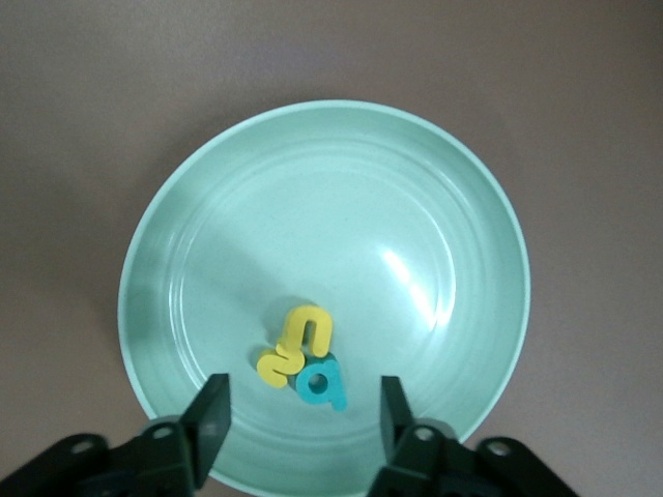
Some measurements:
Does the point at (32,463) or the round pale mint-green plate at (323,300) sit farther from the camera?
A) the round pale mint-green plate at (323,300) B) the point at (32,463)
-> A) the round pale mint-green plate at (323,300)
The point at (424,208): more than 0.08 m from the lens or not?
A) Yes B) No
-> A) Yes
